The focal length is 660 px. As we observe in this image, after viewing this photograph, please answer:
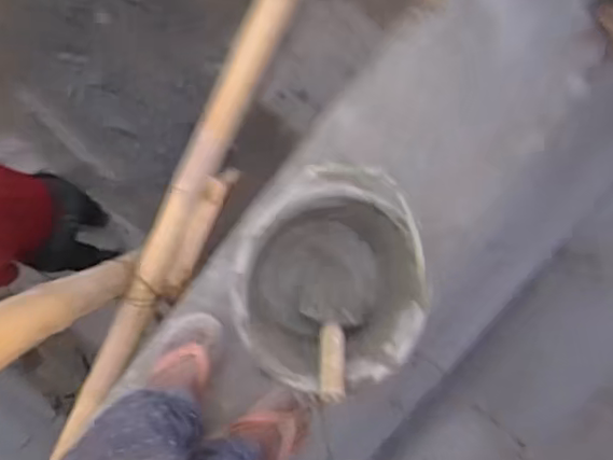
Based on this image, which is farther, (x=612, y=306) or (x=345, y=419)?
(x=345, y=419)

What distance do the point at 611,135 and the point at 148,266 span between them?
3.248 feet

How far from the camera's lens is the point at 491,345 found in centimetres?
133.3

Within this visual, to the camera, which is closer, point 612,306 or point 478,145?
point 612,306

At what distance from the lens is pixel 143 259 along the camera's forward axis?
1.275m

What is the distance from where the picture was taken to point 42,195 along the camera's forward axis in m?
2.085

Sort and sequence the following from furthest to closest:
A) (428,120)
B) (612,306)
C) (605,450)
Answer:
(428,120) → (612,306) → (605,450)

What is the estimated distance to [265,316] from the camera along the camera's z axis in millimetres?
1092

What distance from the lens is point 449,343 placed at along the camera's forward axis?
145.8 cm

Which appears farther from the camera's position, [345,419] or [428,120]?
[345,419]

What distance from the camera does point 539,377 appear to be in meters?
1.128

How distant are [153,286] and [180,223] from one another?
136 millimetres

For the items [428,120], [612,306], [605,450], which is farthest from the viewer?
[428,120]

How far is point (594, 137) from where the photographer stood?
60.38 inches

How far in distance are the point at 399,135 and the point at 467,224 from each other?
8.17 inches

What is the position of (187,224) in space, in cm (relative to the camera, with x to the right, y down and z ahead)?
(-23.4, -1.0, 126.5)

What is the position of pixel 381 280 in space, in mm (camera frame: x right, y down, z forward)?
(114, 82, 1110)

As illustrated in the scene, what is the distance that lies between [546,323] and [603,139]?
495 millimetres

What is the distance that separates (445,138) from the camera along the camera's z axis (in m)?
1.211

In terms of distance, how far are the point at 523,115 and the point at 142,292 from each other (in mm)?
747

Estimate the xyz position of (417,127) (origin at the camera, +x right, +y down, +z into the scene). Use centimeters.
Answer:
(18.2, -17.7, 120.2)

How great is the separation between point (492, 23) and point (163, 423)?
82.3 cm

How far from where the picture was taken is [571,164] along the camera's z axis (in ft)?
4.990
